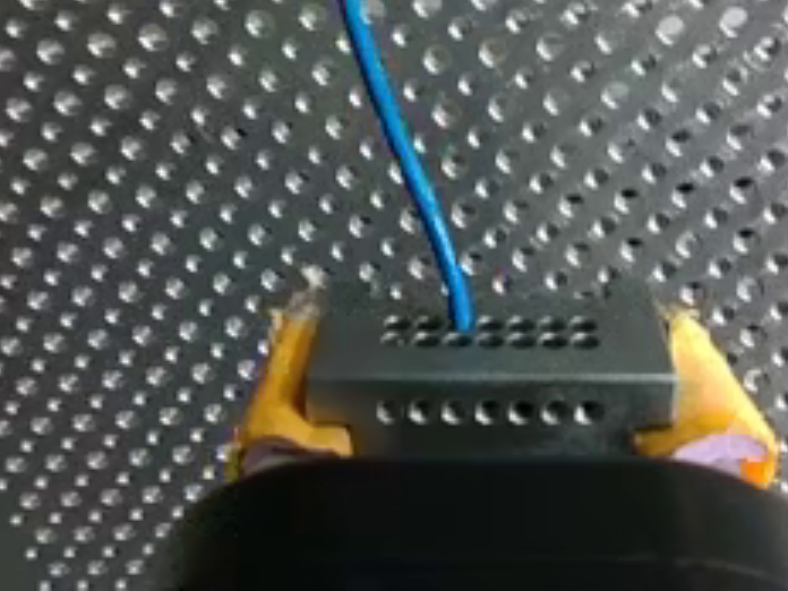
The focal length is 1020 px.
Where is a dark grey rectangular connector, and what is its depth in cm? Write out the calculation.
Pixel: (541, 385)
Edge pixels: (310, 371), (670, 371)
Size in the image = 670 - 310 = 360 px
True size ≈ 4.0 cm
Depth = focal length * true size / size in the image = 1020 * 4.0 / 360 = 11.3 cm
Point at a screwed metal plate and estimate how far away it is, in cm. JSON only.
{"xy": [782, 5], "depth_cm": 33.0}
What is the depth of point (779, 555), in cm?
7.8
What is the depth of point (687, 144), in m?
0.356
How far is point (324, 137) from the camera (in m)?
0.371
